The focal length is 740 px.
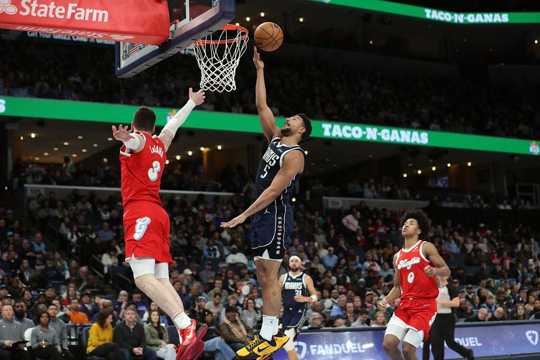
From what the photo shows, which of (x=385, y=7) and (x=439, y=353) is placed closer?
(x=439, y=353)

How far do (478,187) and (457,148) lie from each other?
8.27 metres

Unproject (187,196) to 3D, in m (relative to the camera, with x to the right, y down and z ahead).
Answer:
(-2.89, 0.57, 25.75)

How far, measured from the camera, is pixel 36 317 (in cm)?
1177

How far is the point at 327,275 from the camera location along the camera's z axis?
19.2m

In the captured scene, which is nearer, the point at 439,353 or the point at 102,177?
the point at 439,353

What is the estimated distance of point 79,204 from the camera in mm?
22094

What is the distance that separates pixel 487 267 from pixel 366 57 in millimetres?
14046

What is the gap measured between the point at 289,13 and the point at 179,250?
1774 centimetres

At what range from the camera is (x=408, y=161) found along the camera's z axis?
36.8 meters

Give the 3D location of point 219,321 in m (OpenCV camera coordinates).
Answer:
(-0.99, 2.74, 14.23)

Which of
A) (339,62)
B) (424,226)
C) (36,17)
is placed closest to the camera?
(36,17)

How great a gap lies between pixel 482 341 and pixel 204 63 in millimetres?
8883

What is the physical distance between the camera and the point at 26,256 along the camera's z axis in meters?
17.0

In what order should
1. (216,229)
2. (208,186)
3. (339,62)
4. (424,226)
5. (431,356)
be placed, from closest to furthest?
(424,226)
(431,356)
(216,229)
(208,186)
(339,62)

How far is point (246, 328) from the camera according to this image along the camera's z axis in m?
13.3

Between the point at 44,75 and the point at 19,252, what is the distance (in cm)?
862

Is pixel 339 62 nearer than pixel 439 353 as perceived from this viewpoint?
No

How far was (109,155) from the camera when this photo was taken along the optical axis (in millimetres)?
31250

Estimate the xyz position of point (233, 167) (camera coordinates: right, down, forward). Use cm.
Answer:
(-157, -56, 3191)

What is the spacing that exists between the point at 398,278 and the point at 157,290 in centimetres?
379

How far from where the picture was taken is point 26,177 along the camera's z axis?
23.8 m

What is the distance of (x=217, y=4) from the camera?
288 inches
